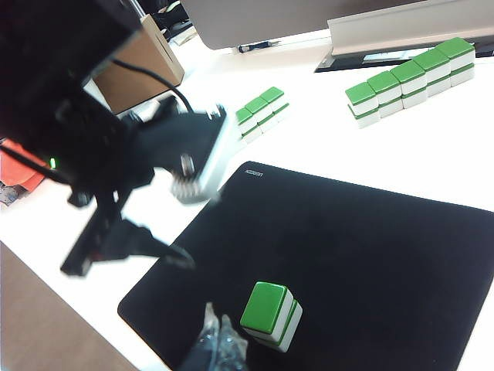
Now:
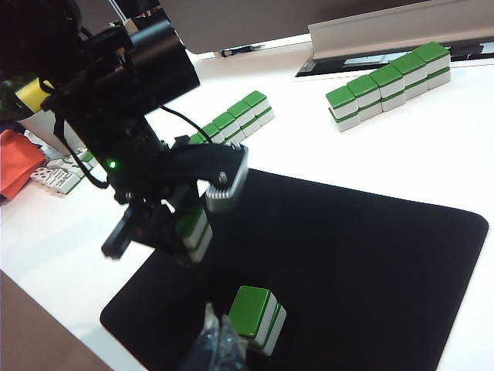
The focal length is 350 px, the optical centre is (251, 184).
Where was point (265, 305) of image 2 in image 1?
[281, 302]
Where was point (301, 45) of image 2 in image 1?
[320, 41]
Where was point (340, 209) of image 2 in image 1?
[359, 207]
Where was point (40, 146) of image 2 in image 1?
hidden
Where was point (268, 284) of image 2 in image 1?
[286, 281]
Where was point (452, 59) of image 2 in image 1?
[477, 55]
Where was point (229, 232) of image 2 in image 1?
[245, 227]
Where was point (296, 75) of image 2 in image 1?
[315, 70]
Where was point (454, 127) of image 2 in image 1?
[478, 126]
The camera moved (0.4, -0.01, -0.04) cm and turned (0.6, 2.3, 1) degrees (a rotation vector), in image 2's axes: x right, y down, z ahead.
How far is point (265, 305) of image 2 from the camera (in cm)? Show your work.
Same point in image 1: (281, 302)
Lens distortion: small
Corrected for the turn = (281, 302) rotated by (-0.6, -2.3, -1) degrees = (269, 305)
Disparity in x = 269 - 265 = 4 px, too small to triangulate
Depth ~ 31.4 cm
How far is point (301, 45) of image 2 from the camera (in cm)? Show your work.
Same point in image 1: (320, 41)
Lens distortion: small
Corrected for the turn = (320, 41) rotated by (-0.6, -2.3, -1) degrees = (303, 45)
Disparity in x = 303 - 301 = 2 px, too small to triangulate
Depth ~ 78.4 cm
